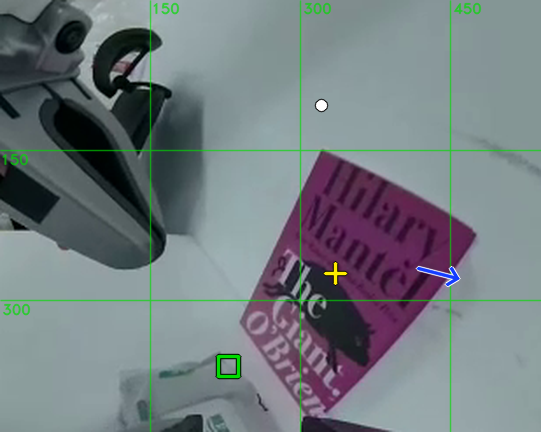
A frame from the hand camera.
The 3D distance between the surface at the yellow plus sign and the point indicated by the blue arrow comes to 10cm.
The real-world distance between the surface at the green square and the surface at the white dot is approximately 31cm.
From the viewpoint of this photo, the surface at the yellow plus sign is 24cm away.
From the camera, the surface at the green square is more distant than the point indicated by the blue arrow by 3cm.
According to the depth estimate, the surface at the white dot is 32cm from the camera.
